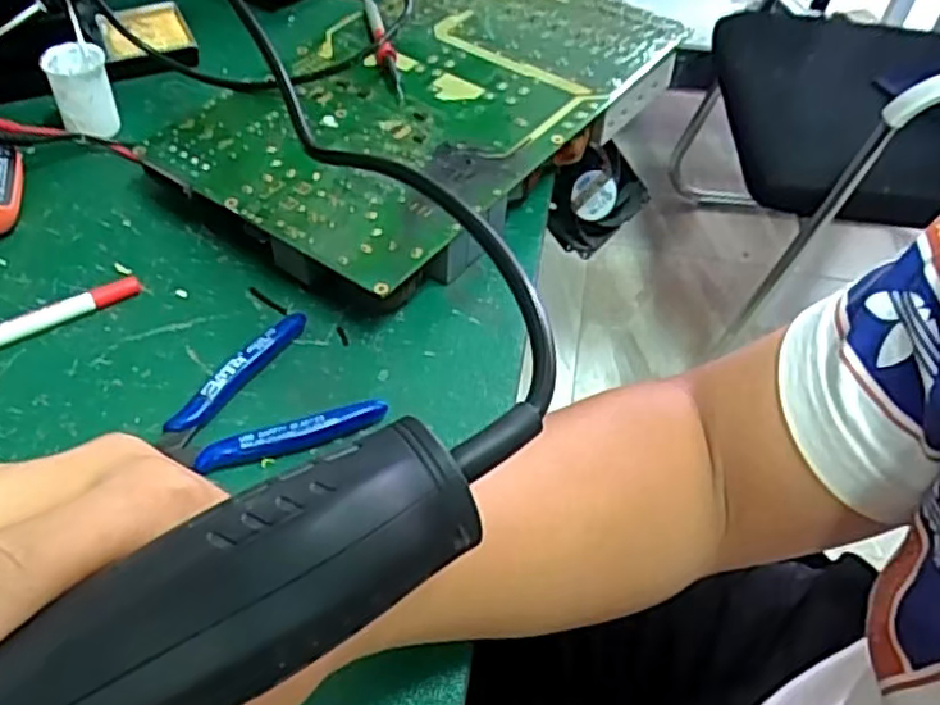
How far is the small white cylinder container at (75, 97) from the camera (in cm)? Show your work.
Opposite edges: (68, 42), (90, 136)
Actual size ≈ 6.2 cm
Apparent size = √((90 - 68)² + (136 - 42)²) = 97 px
Focal length ≈ 820 px
Distance = focal length · actual size / apparent size = 820 · 6.2 / 97 = 52.4 cm
